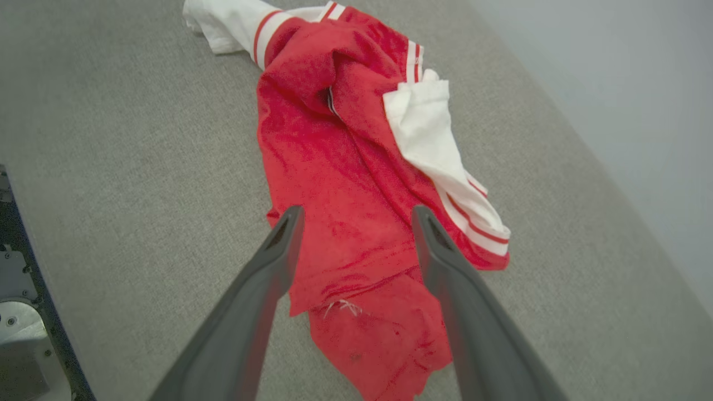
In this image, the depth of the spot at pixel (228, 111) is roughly 213 mm.
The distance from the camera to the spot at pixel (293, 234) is 96 mm.
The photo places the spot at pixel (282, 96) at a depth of 190 mm.
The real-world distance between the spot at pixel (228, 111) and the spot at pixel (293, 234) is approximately 163 mm.
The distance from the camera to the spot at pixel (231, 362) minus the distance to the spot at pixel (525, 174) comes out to -200 mm.
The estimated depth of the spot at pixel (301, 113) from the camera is 199 mm.
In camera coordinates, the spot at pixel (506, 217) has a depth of 236 mm.
